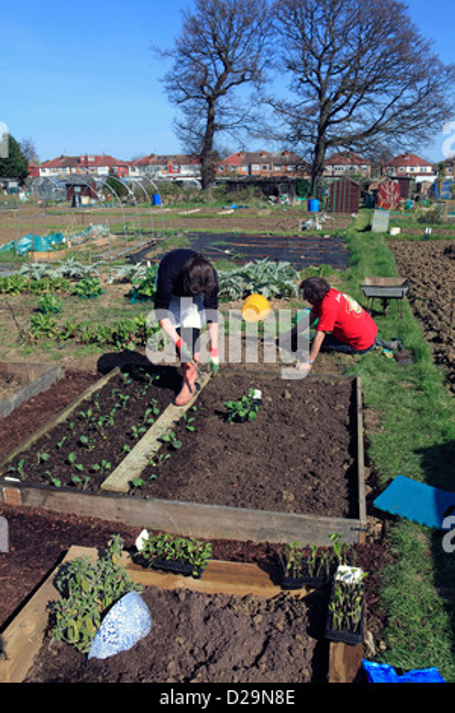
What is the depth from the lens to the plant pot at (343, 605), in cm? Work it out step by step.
Edges: (346, 565), (344, 643)
Physical size parallel to the image plane ≈ 34.5 cm
Apparent size = sqrt((346 - 344)^2 + (643 - 565)^2) = 78 px
Focal length ≈ 530 px
Depth = focal length * physical size / apparent size = 530 * 34.5 / 78 = 234.4 cm
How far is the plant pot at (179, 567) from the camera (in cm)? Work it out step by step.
Edges: (150, 566), (204, 571)
Physical size parallel to the image plane ≈ 28.6 cm
Apparent size = sqrt((204 - 150)^2 + (571 - 566)^2) = 54 px
Depth = focal length * physical size / apparent size = 530 * 28.6 / 54 = 280.7 cm
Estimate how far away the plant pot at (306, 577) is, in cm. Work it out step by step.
Edges: (282, 582), (331, 575)
Physical size parallel to the image plane ≈ 24.8 cm
Apparent size = sqrt((331 - 282)^2 + (582 - 575)^2) = 49 px
Depth = focal length * physical size / apparent size = 530 * 24.8 / 49 = 268.2 cm
